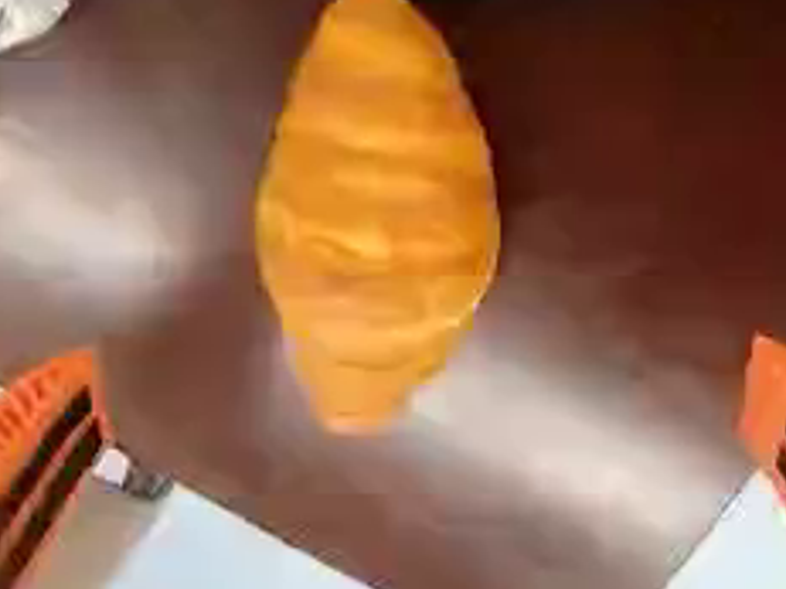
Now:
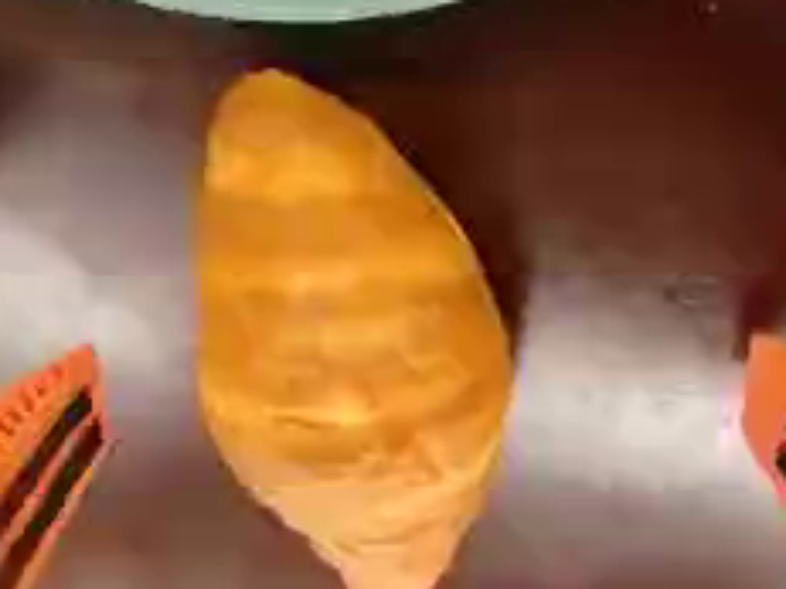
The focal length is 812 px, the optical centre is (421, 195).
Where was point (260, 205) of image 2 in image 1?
[347, 73]
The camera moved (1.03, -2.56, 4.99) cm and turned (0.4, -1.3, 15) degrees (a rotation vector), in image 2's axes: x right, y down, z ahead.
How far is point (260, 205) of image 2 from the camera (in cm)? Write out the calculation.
Match in image 1: (347, 73)
Lens distortion: small
Corrected for the turn = (347, 73) rotated by (-0.4, 1.3, -15) degrees = (337, 100)
Shift in y = 100 − 205 = -105 px
Pixels from centre = 100 − 195 = -95 px
Depth = (focal length × move down − pixels from centre × move ahead) ÷ shift = (812 × (-2.56) − (-95) × 4.99) ÷ (-105) = (-2078.72 − (-474.05)) ÷ (-105) = -1604.67 ÷ (-105) = 15.3 cm
